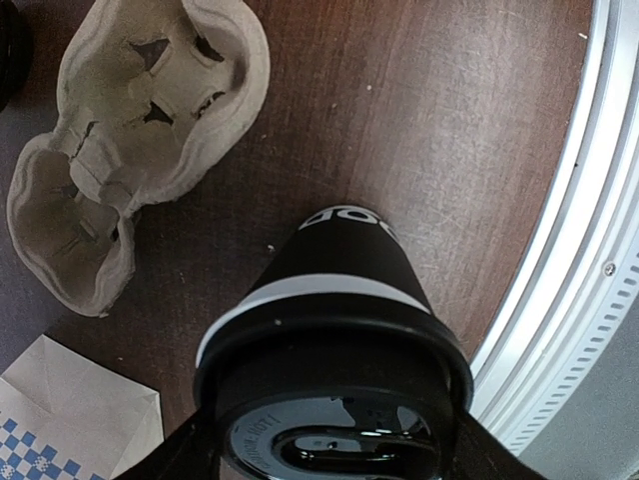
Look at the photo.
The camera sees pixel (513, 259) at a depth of 19.2 cm.
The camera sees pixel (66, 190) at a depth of 17.9 cm.
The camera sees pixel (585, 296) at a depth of 19.6 cm.
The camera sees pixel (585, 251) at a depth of 18.3 cm.
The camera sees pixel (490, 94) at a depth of 15.2 cm.
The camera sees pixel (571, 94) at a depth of 14.5 cm.
